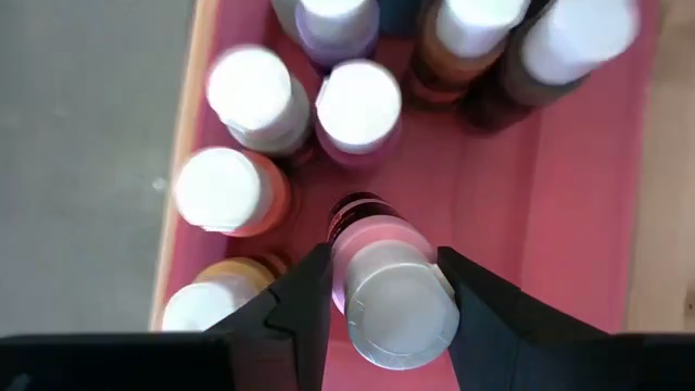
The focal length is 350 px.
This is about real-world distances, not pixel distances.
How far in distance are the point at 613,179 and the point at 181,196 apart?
0.24 meters

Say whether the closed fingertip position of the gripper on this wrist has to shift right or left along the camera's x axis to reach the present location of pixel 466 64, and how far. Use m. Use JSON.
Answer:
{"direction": "right", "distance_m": 0.036}

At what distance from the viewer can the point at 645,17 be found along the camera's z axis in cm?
21.7

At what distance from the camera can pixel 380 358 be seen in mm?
84

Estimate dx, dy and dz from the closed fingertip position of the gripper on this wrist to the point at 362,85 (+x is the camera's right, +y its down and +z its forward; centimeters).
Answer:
(-0.6, -5.5, 0.3)

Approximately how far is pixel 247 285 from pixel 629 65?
0.26 meters

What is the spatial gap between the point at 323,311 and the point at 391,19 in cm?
16.6

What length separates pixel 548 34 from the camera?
117 millimetres

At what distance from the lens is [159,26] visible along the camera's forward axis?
3.533 ft

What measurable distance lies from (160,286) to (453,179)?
0.615 feet

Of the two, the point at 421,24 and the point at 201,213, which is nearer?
the point at 201,213

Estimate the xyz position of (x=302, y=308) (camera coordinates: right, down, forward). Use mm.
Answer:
(-9, 21, 67)

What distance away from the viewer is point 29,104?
3.517 ft

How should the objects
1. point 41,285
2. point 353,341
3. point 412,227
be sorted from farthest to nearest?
point 41,285
point 412,227
point 353,341

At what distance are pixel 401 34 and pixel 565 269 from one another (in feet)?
0.56

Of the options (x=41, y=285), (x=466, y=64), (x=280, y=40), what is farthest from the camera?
(x=41, y=285)

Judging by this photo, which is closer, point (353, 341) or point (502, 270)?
point (353, 341)

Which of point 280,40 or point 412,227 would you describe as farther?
point 280,40

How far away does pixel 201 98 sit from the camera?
8.27 inches

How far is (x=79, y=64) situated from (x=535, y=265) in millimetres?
1362

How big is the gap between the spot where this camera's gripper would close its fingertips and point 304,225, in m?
0.11

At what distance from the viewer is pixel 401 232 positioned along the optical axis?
101 millimetres

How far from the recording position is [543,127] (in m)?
0.21

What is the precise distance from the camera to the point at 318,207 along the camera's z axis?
8.28 inches

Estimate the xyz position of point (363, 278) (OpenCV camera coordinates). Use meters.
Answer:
(0.003, 0.019, 0.084)

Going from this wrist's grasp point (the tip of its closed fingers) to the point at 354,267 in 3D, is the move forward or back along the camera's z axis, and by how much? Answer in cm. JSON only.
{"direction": "back", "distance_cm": 1.8}

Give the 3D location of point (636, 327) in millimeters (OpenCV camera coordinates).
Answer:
(172, 77, 209)
